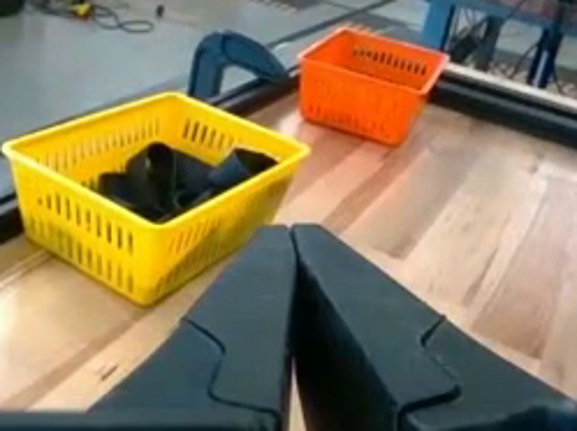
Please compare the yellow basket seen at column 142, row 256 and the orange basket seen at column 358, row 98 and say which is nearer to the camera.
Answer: The yellow basket.
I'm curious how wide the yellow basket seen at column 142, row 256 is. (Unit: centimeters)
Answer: ~16.7cm.
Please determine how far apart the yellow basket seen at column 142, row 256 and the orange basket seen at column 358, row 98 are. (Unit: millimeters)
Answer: ~323mm.
